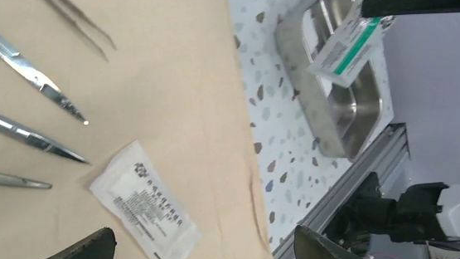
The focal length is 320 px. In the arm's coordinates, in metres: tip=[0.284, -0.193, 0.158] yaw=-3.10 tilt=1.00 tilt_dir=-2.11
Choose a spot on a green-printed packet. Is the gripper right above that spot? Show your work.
Green-printed packet: at (348, 49)
Where the gripper would land: (88, 198)
Gap right in the image ≈ 0.203 m
Gap up in the image ≈ 0.136 m
Image right, in the arm's axes = (cos(yaw), sin(yaw)) = (cos(-3.10), sin(-3.10)) = (-0.999, -0.042)
Image up, in the arm's axes = (-sin(yaw), cos(yaw)) = (0.042, -0.999)
Move = gap right * image right + gap up * image up = 0.203 * (-0.999, -0.042) + 0.136 * (0.042, -0.999) = (-0.197, -0.144) m
Goal = tip + move = (0.284, -0.193) + (-0.197, -0.144) = (0.087, -0.337) m
Length of the move = sqrt((-0.197)^2 + (-0.144)^2) = 0.244 m
Lined up (within 0.02 m)? 0.244 >= 0.02, so no
